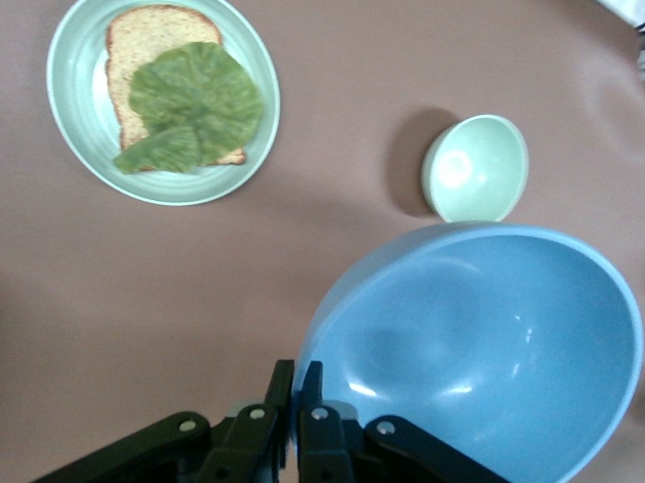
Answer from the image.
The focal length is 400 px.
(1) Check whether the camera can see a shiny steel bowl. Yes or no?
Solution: no
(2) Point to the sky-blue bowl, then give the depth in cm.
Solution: [483, 346], 19.5 cm
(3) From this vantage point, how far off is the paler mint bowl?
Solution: 51.1 cm
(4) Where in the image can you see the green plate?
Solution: [65, 120]
